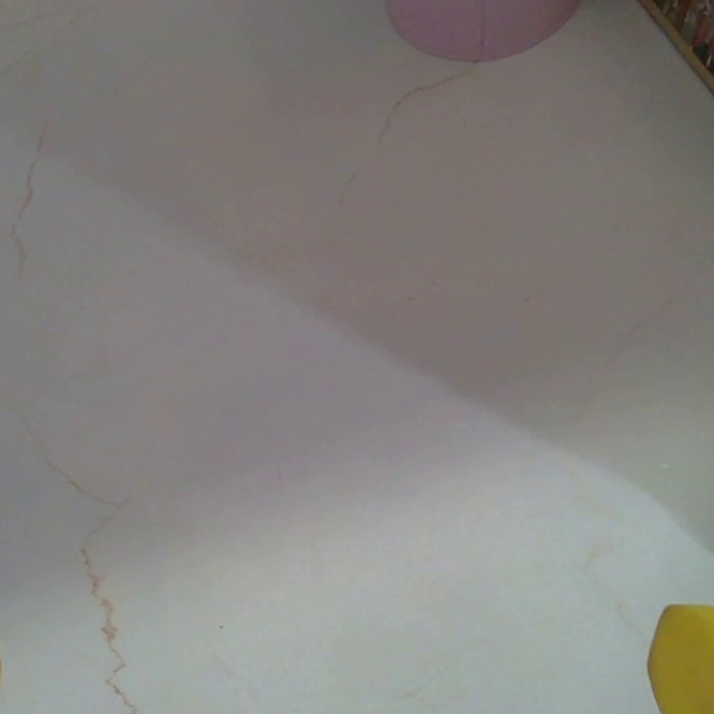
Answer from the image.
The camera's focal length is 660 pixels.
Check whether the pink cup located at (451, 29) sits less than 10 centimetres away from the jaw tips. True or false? False
